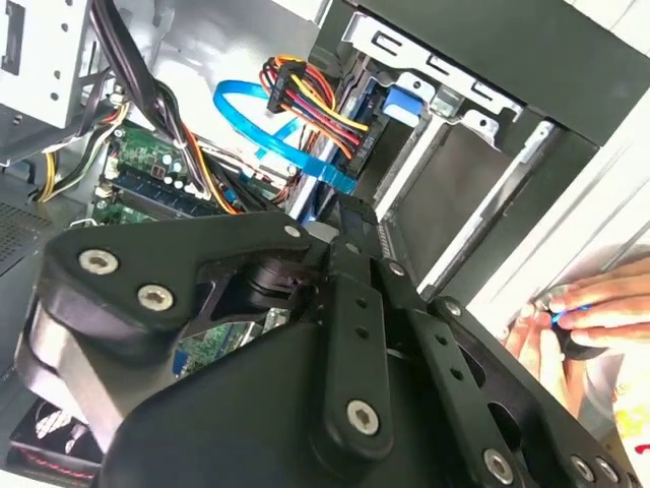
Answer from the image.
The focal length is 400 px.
Depth estimate for the spot at column 476, row 249, please. Tell me briefly.
Approximately 19.8 cm.
Depth comparison between the spot at column 417, row 403 and the spot at column 372, row 35: which is farther? Tell me briefly.
the spot at column 372, row 35
please estimate depth for the spot at column 610, row 145
Tell me briefly.
Estimated at 34.7 cm.
Not the pixel distance, the real one: how far is the spot at column 372, row 35 from the spot at column 476, row 249? Tell me briefly.
Best guess: 11.0 cm.
